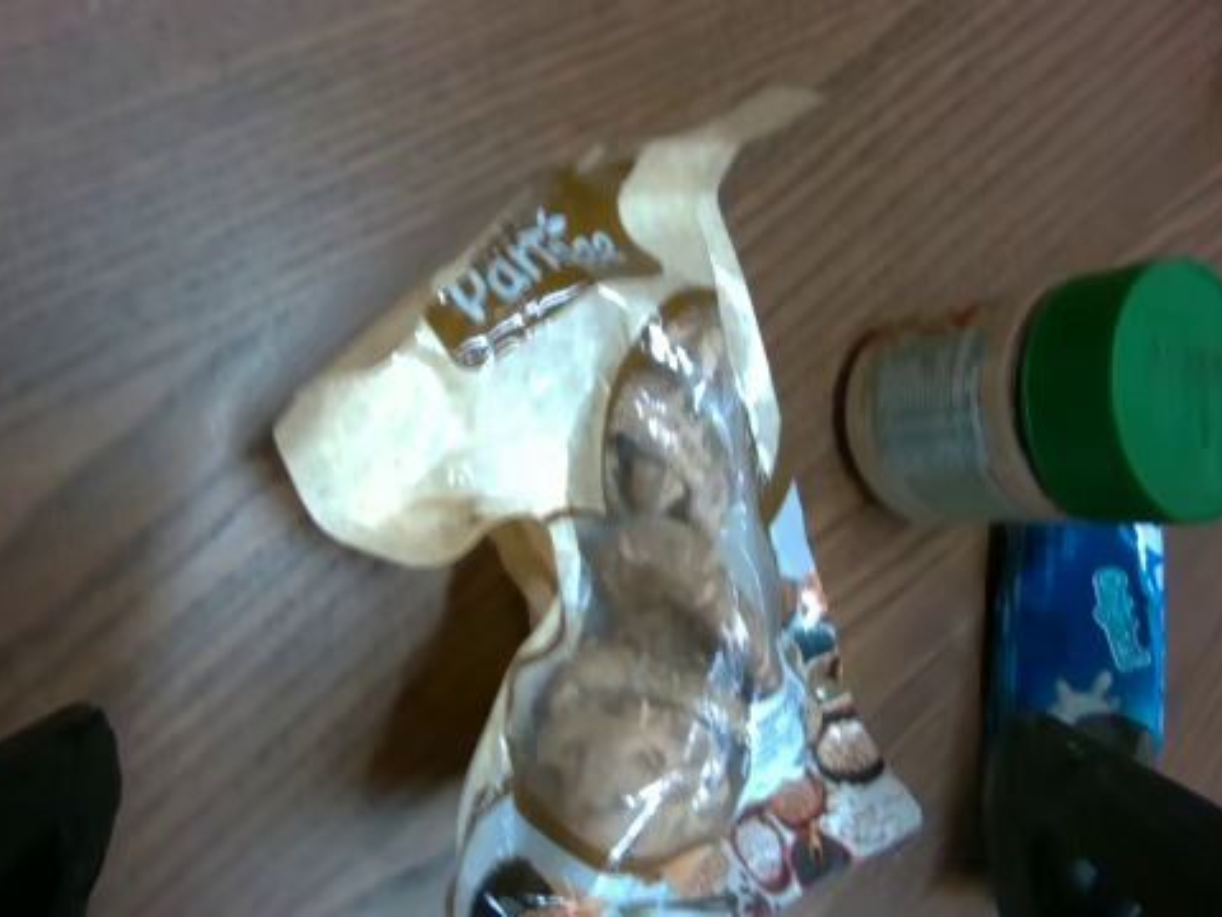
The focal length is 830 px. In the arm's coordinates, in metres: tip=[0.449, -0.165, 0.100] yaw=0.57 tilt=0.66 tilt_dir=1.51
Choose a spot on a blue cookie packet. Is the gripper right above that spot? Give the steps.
Blue cookie packet: at (1078, 671)
Spot straight below the gripper: (340, 628)
Offset right in the picture ≈ 0.230 m
Offset up in the picture ≈ -0.023 m
Picture right, in the arm's axes = (cos(yaw), sin(yaw)) = (cos(0.57), sin(0.57)) = (0.842, 0.540)
Picture up, in the arm's axes = (-sin(yaw), cos(yaw)) = (-0.540, 0.842)
Move = offset right × picture right + offset up × picture up = 0.230 × (0.842, 0.540) + (-0.023) × (-0.540, 0.842) = (0.206, 0.105) m
New position = tip + move = (0.449, -0.165) + (0.206, 0.105) = (0.655, -0.060) m
Distance to move = √(0.206² + 0.105²) = 0.231 m
Lined up (within 0.02 m)? 0.231 ≥ 0.02, so no
